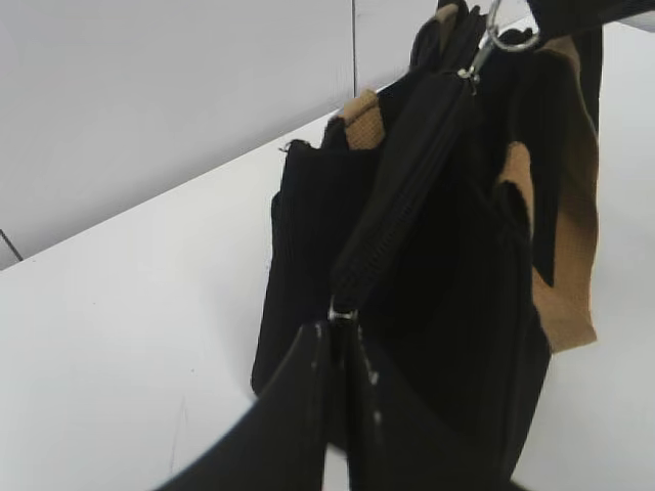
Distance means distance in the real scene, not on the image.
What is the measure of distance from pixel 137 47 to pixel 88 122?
0.068 m

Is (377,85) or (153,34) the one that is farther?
(377,85)

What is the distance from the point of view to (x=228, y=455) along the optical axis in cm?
6.8

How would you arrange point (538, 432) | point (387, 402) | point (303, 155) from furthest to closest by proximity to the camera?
point (538, 432), point (303, 155), point (387, 402)

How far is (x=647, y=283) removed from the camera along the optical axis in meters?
0.350

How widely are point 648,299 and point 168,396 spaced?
0.319 metres

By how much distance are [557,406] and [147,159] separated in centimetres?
35.8

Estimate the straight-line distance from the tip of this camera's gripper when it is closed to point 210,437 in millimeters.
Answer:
203

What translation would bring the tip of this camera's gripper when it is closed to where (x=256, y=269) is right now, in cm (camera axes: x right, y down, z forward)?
(-5.5, -0.1, 25.2)

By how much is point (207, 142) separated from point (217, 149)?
1.4 cm

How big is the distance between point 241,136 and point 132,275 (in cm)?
17.5

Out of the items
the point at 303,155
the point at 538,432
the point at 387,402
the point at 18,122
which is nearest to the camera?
the point at 387,402

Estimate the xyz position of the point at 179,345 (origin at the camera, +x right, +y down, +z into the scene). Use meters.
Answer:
(-0.097, 0.077, 0.332)

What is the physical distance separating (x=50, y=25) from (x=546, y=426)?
0.401 meters

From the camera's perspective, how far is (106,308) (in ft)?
1.166

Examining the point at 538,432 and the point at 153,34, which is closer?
the point at 538,432

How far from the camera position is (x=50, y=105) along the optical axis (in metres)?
0.369

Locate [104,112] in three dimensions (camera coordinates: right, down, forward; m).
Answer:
(-0.171, -0.090, 0.390)

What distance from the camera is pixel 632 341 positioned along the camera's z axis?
0.320m

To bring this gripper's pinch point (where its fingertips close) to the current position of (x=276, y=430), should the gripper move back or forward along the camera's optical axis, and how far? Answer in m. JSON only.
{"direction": "back", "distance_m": 0.045}

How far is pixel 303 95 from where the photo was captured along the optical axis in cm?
50.4

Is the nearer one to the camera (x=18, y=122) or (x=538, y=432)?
(x=538, y=432)

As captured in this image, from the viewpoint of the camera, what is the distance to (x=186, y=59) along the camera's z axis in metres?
0.405

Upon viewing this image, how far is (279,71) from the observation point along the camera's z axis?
1.536 ft

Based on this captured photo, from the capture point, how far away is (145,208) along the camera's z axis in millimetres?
425

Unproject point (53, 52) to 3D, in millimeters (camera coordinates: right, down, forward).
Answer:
(-190, -122, 352)

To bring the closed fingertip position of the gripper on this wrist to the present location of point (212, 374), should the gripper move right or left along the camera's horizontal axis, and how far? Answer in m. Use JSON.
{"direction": "left", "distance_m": 0.074}
